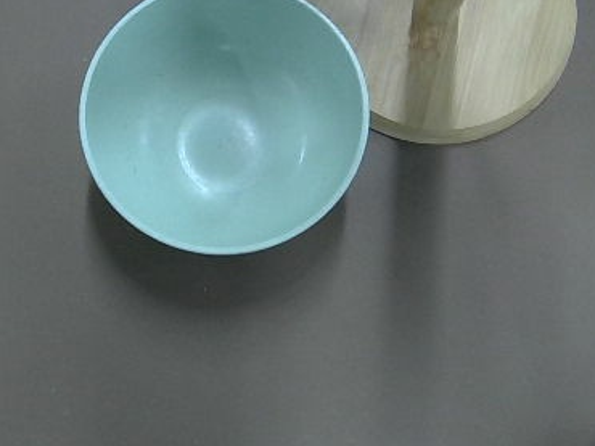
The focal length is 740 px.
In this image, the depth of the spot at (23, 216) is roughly 383mm.
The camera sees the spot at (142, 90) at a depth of 368mm.
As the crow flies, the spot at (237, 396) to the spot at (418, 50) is 202mm.
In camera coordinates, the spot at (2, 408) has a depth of 367mm.
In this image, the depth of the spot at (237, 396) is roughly 373mm.
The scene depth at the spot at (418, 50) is 397mm.
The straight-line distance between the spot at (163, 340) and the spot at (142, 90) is 127mm.
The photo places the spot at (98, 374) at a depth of 372mm.
